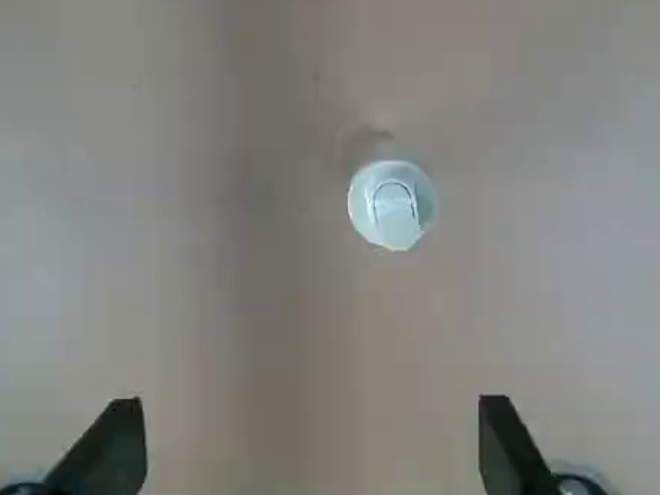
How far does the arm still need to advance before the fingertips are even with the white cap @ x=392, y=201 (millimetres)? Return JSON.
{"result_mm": 216}
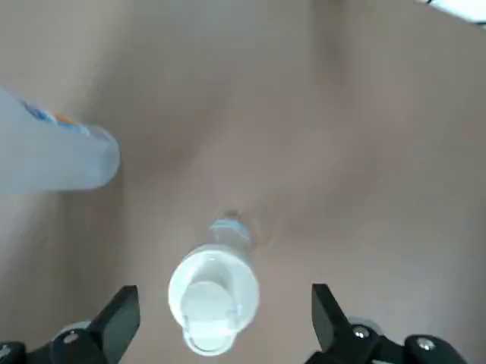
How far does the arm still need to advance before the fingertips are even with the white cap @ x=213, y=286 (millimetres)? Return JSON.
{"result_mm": 46}
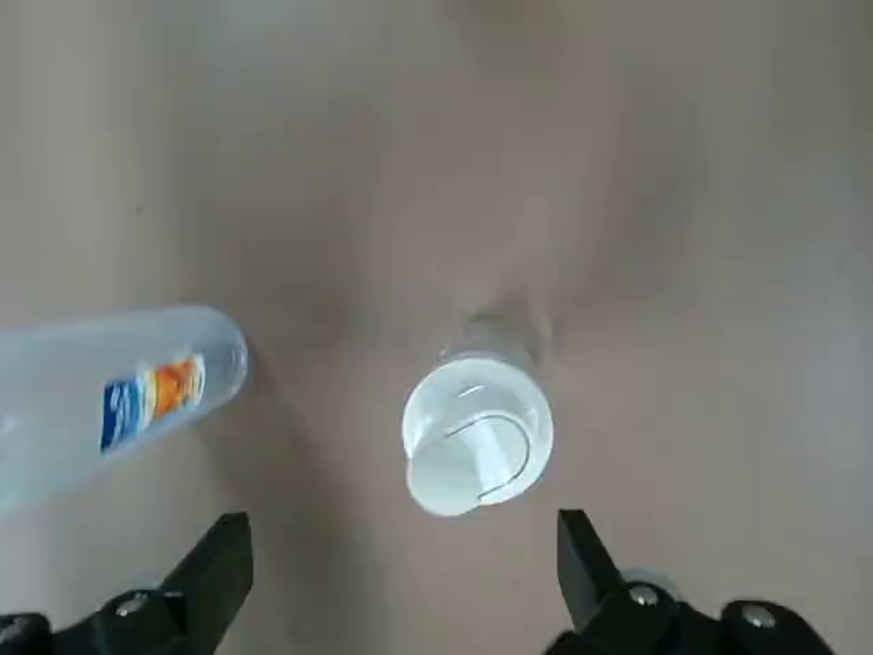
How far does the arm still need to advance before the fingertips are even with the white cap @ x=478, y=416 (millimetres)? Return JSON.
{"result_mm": 23}
